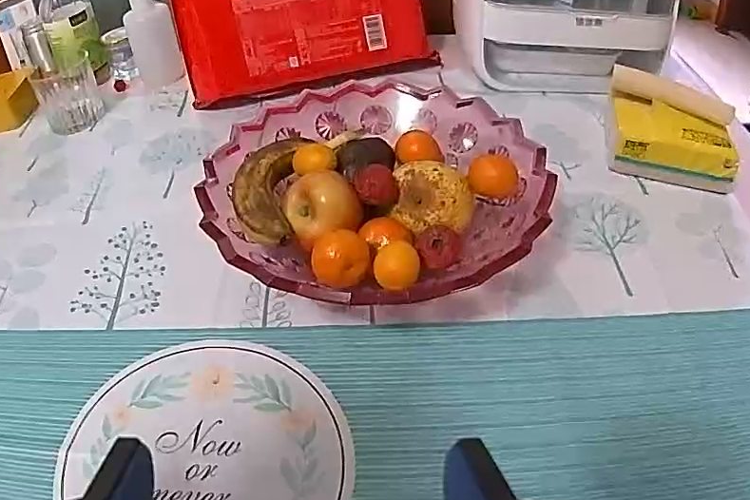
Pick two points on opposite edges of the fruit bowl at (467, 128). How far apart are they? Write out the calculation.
True size ≈ 27.1 cm
Edges: (196, 193), (554, 193)
Size in the image = 554 - 196 = 358 px
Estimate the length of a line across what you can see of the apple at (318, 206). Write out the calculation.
True size ≈ 5.4 cm
Edges: (287, 221), (353, 191)
Size in the image = sqrt((353 - 287)^2 + (221 - 191)^2) = 72 px
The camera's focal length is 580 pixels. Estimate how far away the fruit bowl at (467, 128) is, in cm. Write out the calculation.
Distance = focal length * true size / size in the image = 580 * 27.1 / 358 = 43.9 cm
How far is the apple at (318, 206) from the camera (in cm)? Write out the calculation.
Distance = focal length * true size / size in the image = 580 * 5.4 / 72 = 43.5 cm
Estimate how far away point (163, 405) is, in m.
0.40
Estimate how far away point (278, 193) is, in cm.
44.4
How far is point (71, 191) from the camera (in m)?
0.59
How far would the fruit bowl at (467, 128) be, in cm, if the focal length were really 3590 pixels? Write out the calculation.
Distance = focal length * true size / size in the image = 3590 * 27.1 / 358 = 271.8 cm
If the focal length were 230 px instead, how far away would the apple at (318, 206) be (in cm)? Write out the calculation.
Distance = focal length * true size / size in the image = 230 * 5.4 / 72 = 17.2 cm
